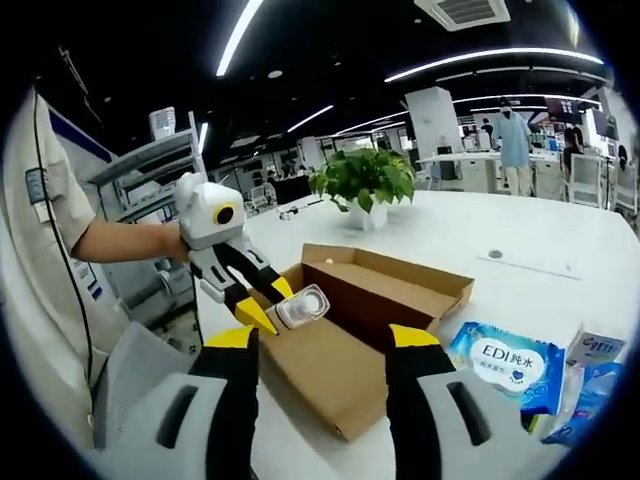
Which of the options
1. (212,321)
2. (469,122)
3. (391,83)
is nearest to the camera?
(212,321)

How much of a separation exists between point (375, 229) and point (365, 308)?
475 millimetres

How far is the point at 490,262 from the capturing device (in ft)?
1.171

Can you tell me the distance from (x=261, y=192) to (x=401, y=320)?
5.784 meters

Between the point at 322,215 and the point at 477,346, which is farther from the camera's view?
the point at 322,215

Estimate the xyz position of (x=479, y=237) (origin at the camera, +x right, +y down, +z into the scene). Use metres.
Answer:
(0.436, 0.004, 0.462)

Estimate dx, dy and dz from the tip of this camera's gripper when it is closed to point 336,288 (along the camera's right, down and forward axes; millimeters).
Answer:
(14, 32, 214)

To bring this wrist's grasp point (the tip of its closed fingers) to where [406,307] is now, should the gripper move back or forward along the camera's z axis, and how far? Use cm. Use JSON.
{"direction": "forward", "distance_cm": 9.9}

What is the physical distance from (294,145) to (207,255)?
254.81 inches

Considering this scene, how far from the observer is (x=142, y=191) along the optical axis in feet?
9.353

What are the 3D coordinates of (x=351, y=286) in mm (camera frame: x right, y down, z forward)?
(45, 76, 308)

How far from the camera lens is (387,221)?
769 millimetres

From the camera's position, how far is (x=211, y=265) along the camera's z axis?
0.212 meters

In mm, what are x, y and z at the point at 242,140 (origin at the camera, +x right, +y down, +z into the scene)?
(-2233, -2714, 5258)

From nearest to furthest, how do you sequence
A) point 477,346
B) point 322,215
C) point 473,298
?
point 477,346, point 473,298, point 322,215

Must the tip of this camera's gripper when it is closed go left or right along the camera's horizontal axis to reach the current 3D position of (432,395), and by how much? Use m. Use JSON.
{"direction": "right", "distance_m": 0.023}

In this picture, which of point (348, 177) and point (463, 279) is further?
point (348, 177)

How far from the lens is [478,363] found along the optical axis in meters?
0.152

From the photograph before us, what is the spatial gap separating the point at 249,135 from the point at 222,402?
626.8 cm

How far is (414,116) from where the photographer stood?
468.3 cm

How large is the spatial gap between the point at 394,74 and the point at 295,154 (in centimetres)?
375.4

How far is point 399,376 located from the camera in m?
0.061

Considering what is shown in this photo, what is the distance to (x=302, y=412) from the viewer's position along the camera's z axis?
0.654 feet

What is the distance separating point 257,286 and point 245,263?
1.30 inches

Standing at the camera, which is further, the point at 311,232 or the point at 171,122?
the point at 171,122

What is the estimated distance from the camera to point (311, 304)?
173 mm

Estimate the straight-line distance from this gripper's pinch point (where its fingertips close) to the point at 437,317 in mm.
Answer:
138
